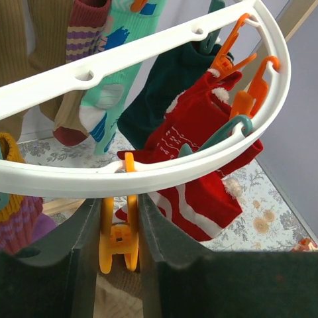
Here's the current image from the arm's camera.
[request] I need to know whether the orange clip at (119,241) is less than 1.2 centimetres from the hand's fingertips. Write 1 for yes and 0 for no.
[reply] 0
